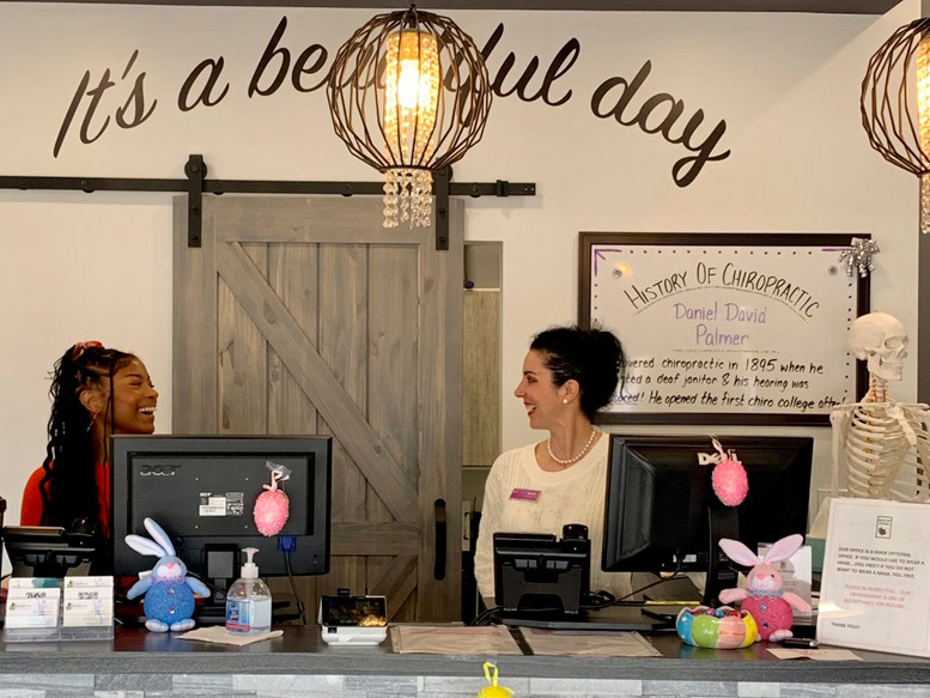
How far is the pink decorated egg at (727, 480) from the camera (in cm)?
300.0
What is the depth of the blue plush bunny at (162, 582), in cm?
281.4
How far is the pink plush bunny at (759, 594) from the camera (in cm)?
278.3
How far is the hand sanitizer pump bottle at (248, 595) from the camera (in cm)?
280.5
